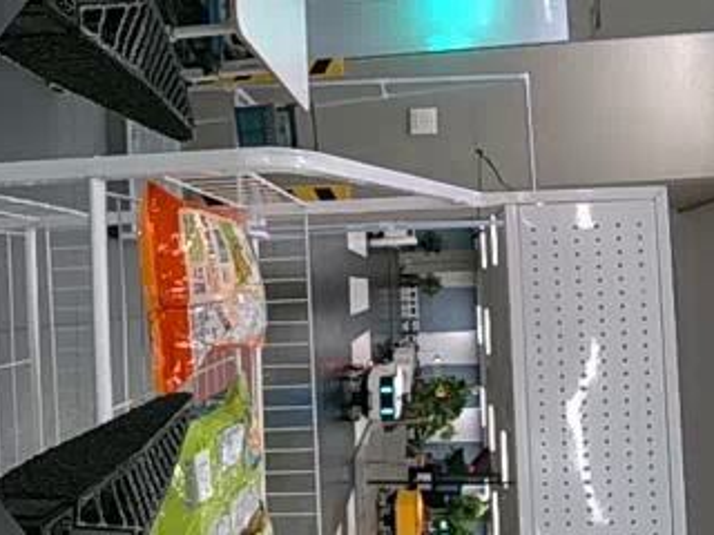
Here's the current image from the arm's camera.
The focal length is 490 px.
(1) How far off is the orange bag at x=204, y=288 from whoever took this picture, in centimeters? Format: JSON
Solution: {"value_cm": 41.9}
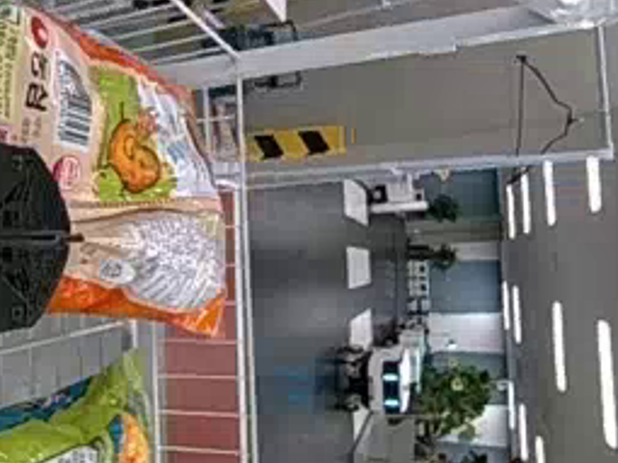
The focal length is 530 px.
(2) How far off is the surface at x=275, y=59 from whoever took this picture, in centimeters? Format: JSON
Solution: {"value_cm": 36.2}
